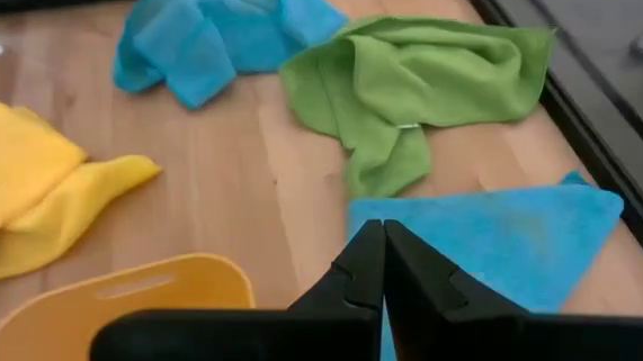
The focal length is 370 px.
Pick the one closer to the gripper's fingertips: the orange bin at [39, 341] or the blue towel at [222, 20]?

orange bin

To get the green towel at [408, 72] over to the blue towel at [222, 20], would it have to go right or left in the image?

left

To line up with the yellow towel at [52, 191], should the gripper sidestep left or right?

left

Measured from the green towel at [408, 72], is the orange bin at [39, 341] up or down in the camera frame?

down

